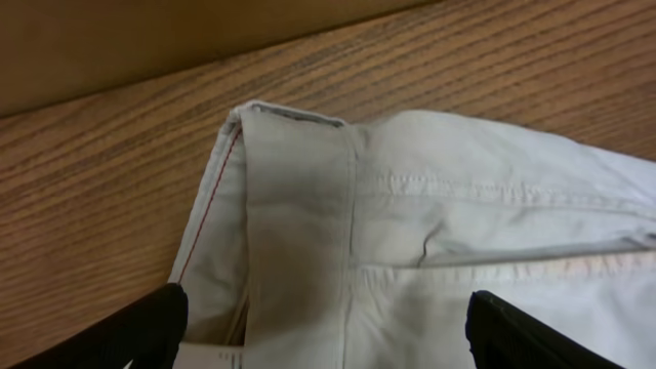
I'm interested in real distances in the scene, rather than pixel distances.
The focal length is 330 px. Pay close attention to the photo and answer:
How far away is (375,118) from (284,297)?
0.329 feet

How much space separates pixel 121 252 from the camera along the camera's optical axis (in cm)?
16.4

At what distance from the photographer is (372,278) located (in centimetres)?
15.3

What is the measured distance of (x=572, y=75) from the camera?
0.592 ft

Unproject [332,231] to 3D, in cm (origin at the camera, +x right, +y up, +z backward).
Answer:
(0.1, -2.1, -15.5)

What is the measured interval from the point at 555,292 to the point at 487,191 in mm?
56

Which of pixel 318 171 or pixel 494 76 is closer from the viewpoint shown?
pixel 318 171

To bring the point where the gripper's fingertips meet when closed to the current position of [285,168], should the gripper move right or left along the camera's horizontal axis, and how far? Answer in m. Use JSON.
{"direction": "left", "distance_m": 0.020}

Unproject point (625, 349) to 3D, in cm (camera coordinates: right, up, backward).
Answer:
(14.0, -7.7, -15.6)

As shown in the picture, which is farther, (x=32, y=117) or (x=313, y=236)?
(x=32, y=117)

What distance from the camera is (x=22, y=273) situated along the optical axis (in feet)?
0.532

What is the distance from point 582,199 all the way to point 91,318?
0.822ft

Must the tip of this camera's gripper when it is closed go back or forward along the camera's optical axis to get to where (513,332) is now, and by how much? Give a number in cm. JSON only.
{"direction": "back", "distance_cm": 2.2}

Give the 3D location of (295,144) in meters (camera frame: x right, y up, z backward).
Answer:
(-0.016, 0.020, -0.162)

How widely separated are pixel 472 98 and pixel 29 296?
9.63 inches

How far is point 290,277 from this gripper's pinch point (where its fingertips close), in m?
0.060

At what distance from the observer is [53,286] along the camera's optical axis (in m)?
0.161

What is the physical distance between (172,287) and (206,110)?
0.112 meters

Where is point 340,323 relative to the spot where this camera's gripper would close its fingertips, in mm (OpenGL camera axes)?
(6, -28, -54)

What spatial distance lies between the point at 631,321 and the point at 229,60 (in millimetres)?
241

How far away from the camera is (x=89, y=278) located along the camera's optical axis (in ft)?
0.531

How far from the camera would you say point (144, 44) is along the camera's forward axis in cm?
15.6

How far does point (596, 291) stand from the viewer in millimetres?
158

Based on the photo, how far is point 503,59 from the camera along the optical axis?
0.181 meters
